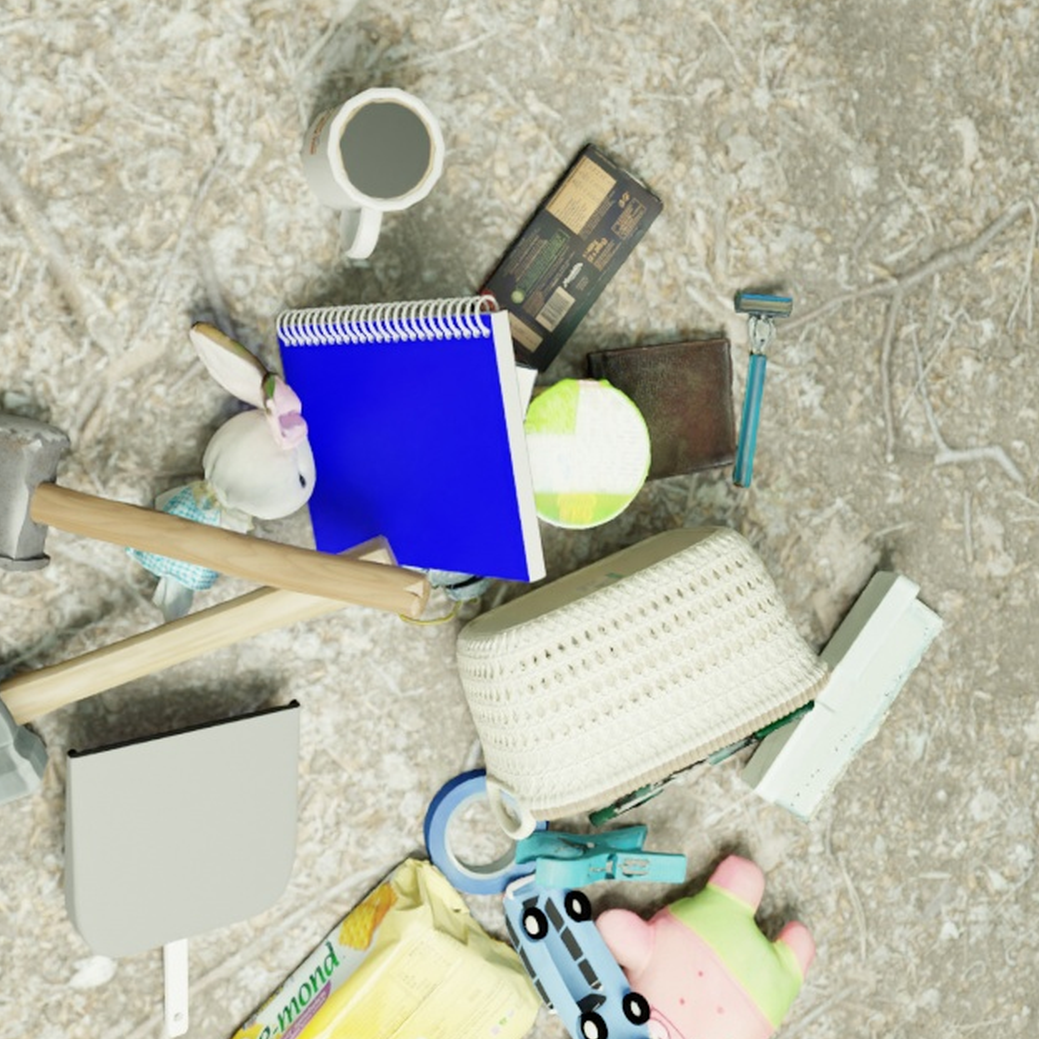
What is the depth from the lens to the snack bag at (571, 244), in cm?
107.6
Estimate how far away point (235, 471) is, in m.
0.958
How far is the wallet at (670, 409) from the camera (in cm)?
110.8
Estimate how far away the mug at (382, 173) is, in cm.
99.3
